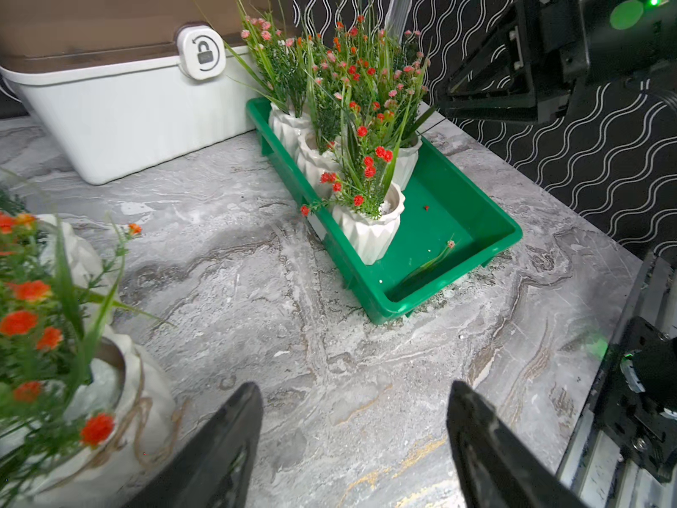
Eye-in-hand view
Is the claim 'the orange-flowered potted gypsophila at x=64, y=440 is not on the left side of the photo' correct?
A) yes
B) no
B
To slip past the green storage box at x=462, y=216 without contact, should the gripper travel along the right or left part of the frame?
A) left
B) right
A
Which way does the green storage box at x=462, y=216 travel if it's shoved outward, away from the photo's middle, right or left?
A) right
B) left
A
